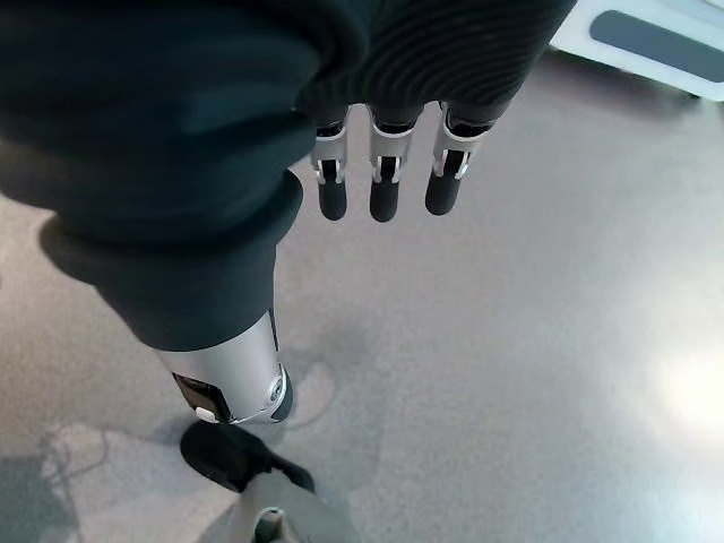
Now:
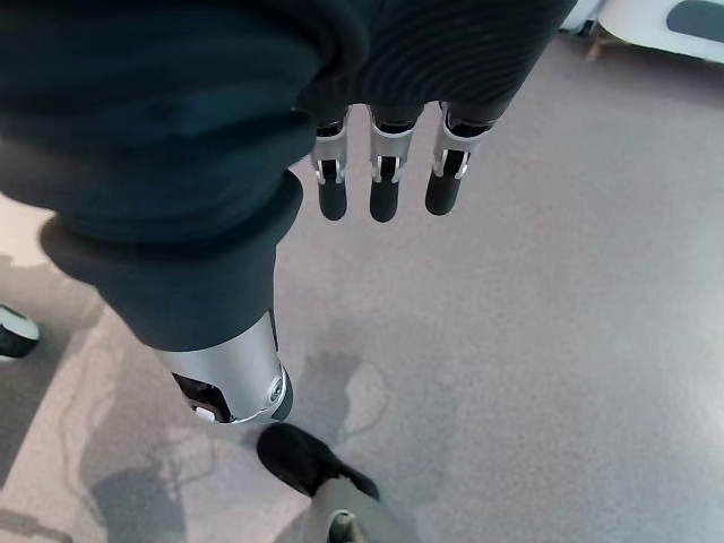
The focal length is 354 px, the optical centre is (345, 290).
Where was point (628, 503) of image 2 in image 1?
[548, 476]
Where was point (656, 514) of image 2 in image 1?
[573, 484]
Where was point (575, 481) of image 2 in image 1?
[501, 457]
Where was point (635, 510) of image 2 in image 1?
[554, 482]
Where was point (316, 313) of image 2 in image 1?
hidden
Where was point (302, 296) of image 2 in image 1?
hidden
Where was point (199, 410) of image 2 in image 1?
on the gripper
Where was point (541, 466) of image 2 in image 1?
[471, 445]
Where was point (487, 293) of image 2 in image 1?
[424, 280]
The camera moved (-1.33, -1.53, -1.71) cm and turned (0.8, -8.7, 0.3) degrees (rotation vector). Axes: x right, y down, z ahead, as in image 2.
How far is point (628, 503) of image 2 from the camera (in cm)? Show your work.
Same point in image 1: (548, 476)
Lens distortion: small
Corrected for the turn = (548, 476) rotated by (-0.8, 8.7, -0.3) degrees = (630, 502)
Shift in x = 630 - 628 = 2 px, too small to triangulate
Depth by eye ≈ 53.6 cm
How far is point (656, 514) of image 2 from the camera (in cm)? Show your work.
Same point in image 1: (573, 484)
Lens distortion: small
Corrected for the turn = (573, 484) rotated by (-0.8, 8.7, -0.3) degrees = (662, 513)
Shift in x = 662 - 656 = 6 px, too small to triangulate
Depth by eye ≈ 53.1 cm
